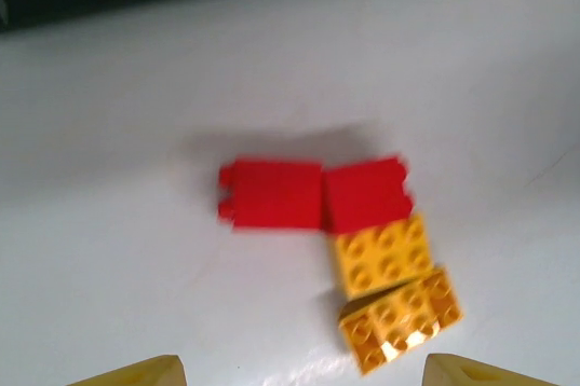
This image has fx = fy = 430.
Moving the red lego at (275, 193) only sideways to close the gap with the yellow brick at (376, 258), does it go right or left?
Right.

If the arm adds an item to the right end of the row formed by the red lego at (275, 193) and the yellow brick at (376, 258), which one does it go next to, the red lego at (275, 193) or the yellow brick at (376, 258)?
The yellow brick.

